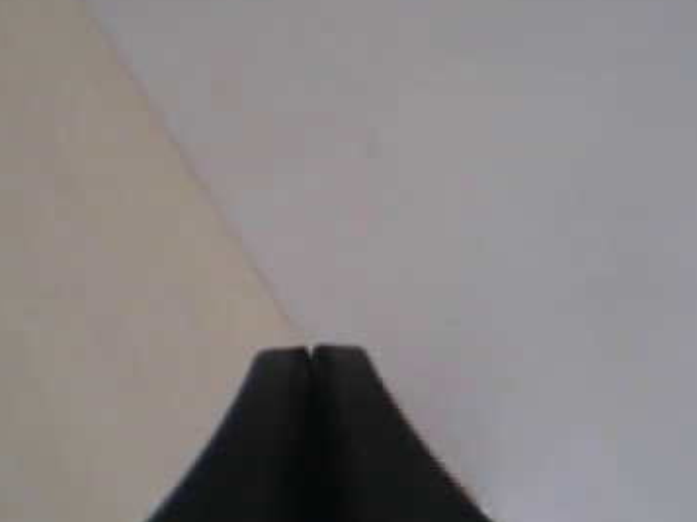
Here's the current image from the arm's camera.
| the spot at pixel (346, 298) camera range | 72.1 centimeters |
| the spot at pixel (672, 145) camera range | 61.1 centimeters |
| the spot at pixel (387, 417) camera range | 9.9 centimeters |
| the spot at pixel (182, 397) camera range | 58.4 centimeters |
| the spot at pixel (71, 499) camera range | 47.1 centimeters |
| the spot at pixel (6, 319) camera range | 47.2 centimeters |
